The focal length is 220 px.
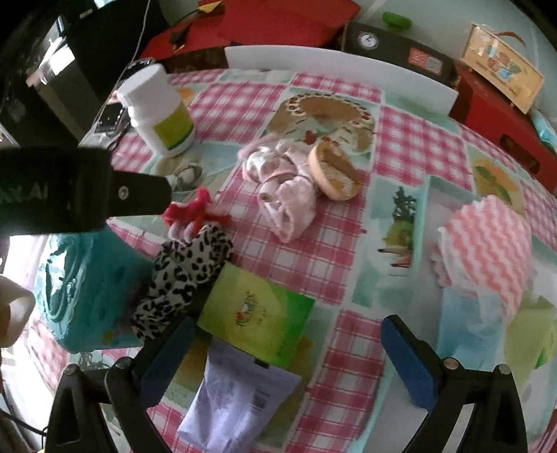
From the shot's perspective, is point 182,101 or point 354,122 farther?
point 354,122

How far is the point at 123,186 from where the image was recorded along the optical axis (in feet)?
0.24

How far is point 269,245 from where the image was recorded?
0.17 metres

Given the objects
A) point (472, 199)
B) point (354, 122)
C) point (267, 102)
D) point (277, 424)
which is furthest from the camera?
point (267, 102)

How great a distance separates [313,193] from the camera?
15.7 cm

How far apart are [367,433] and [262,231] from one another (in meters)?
0.16

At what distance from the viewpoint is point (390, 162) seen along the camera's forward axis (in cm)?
19.4

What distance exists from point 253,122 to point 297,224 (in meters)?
0.15

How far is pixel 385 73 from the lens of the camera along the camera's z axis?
257 mm

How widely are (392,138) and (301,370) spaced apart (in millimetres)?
236

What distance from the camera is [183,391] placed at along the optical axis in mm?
123

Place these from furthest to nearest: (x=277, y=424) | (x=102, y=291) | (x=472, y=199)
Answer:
1. (x=472, y=199)
2. (x=277, y=424)
3. (x=102, y=291)

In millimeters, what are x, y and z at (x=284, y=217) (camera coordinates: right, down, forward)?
(4, -6, 154)

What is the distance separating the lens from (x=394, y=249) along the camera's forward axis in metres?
0.16

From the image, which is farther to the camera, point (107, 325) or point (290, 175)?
point (290, 175)

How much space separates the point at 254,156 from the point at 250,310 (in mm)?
125

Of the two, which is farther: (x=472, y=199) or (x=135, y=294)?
(x=472, y=199)

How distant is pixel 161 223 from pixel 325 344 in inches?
6.78

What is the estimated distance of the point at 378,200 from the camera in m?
0.18

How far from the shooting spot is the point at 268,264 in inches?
6.34

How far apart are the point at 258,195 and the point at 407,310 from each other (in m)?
0.14

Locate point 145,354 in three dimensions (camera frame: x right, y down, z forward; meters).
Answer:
(-0.054, 0.049, 0.067)

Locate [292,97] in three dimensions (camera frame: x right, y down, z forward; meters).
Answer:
(0.016, -0.161, 0.246)
